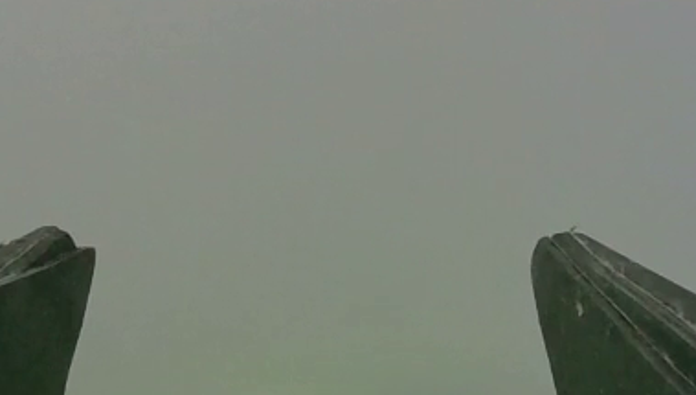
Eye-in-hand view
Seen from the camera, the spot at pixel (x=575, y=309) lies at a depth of 131mm.
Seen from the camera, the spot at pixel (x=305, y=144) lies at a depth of 306mm.
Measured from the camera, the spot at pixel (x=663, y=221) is 310mm away.
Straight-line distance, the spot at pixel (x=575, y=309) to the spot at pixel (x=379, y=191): 182mm.
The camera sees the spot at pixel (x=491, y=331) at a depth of 327mm.
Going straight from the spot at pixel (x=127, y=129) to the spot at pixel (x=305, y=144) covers 70mm.
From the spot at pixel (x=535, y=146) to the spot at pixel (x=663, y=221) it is 58mm.
